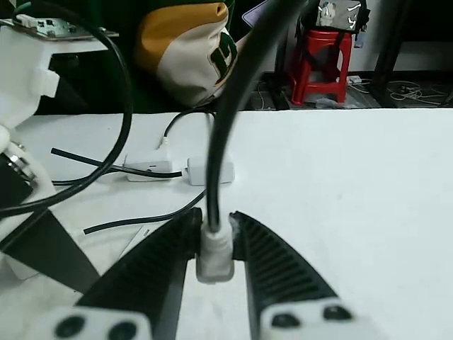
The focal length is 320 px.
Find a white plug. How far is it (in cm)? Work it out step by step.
Position in the image: (211, 256)
Edge pixels: (200, 249), (233, 249)
Apparent size = 233 - 200 = 33 px
True size ≈ 1.2 cm
Distance from the camera = focal length × true size / apparent size = 320 × 1.2 / 33 = 11.6 cm
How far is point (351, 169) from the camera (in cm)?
37.3
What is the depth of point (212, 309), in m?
0.24
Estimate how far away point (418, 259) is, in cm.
28.0
